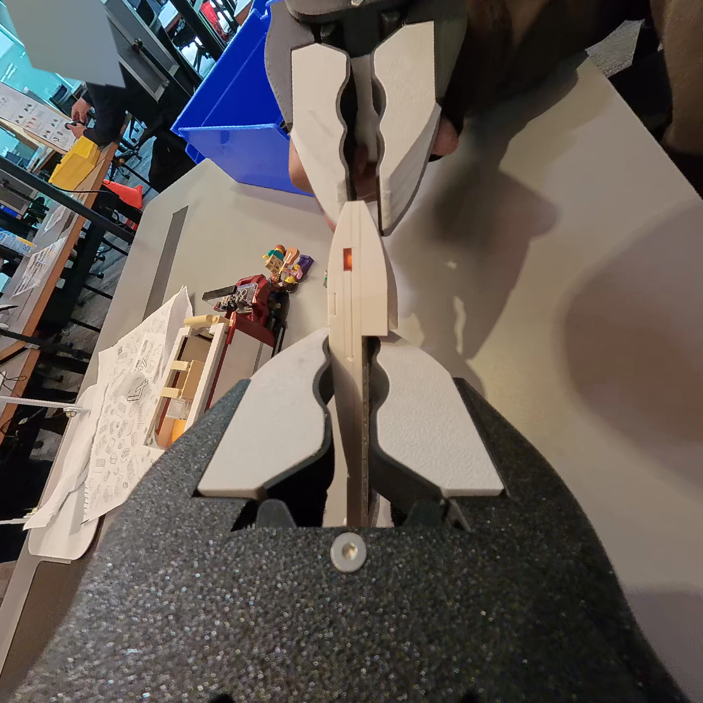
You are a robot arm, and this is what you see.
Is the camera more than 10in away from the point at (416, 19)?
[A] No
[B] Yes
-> [A]
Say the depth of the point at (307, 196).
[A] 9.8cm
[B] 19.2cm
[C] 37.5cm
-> [C]
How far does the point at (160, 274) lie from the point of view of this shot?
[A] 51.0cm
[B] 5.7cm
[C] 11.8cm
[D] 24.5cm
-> [A]
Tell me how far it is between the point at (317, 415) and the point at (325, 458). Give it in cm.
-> 1.3cm
